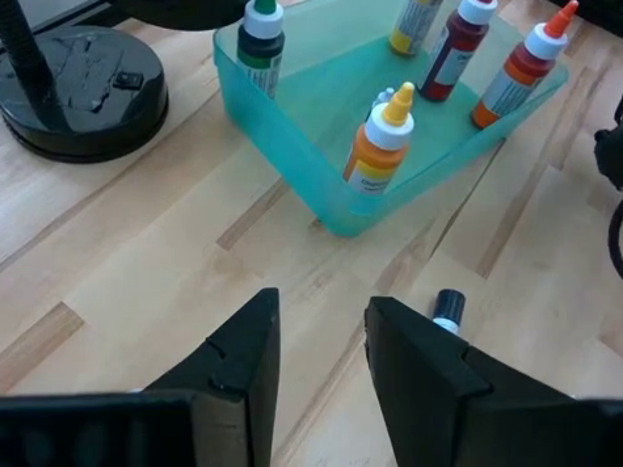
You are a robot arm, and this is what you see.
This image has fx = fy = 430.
**Relative to my gripper, is the translucent teal plastic tray at column 340, row 66 on the left or the right?**
Right

**With 0.7 m more along my pointing direction, would I still be short of the translucent teal plastic tray at column 340, row 66? Reply YES or NO.**
NO

**In the image from the wrist camera, what shift lines the gripper up on the black round-based stand at column 85, row 113?**
Left by 0.161 m and up by 0.033 m

**Give the two-axis move, ignoring depth, that centers the gripper on the dark red bottle at column 467, row 22.**
Right by 0.134 m and up by 0.101 m

